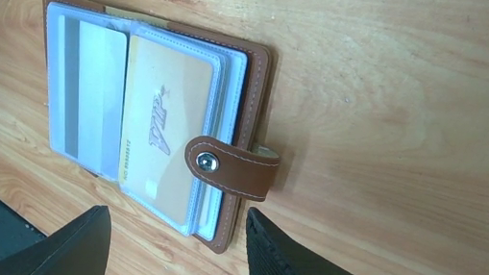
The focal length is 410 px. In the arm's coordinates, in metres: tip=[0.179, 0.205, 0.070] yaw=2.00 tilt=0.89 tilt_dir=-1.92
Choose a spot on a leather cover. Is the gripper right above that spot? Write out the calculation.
Leather cover: at (240, 163)
Spot straight below the gripper: (225, 192)
Error right in the picture ≈ 0.005 m
Error up in the picture ≈ 0.012 m
Picture right, in the arm's axes = (cos(yaw), sin(yaw)) = (cos(2.00), sin(2.00)) = (-0.416, 0.909)
Picture up, in the arm's axes = (-sin(yaw), cos(yaw)) = (-0.909, -0.416)
Move = error right × picture right + error up × picture up = 0.005 × (-0.416, 0.909) + 0.012 × (-0.909, -0.416) = (-0.013, 0.000) m
New position = tip + move = (0.179, 0.205) + (-0.013, 0.000) = (0.166, 0.205) m
Length of the move = √((-0.013)² + 0.000²) = 0.013 m
Lined up (within 0.02 m)? 0.013 < 0.02, so yes
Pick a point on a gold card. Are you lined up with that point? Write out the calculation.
Gold card: at (169, 77)
Spot straight below the gripper: (225, 192)
Error right in the picture ≈ -0.042 m
Error up in the picture ≈ 0.043 m
Picture right, in the arm's axes = (cos(yaw), sin(yaw)) = (cos(2.00), sin(2.00)) = (-0.416, 0.909)
Picture up, in the arm's axes = (-sin(yaw), cos(yaw)) = (-0.909, -0.416)
Move = error right × picture right + error up × picture up = -0.042 × (-0.416, 0.909) + 0.043 × (-0.909, -0.416) = (-0.022, -0.056) m
New position = tip + move = (0.179, 0.205) + (-0.022, -0.056) = (0.157, 0.149) m
Length of the move = √((-0.022)² + (-0.056)²) = 0.060 m
Lined up (within 0.02 m)? 0.060 ≥ 0.02, so no
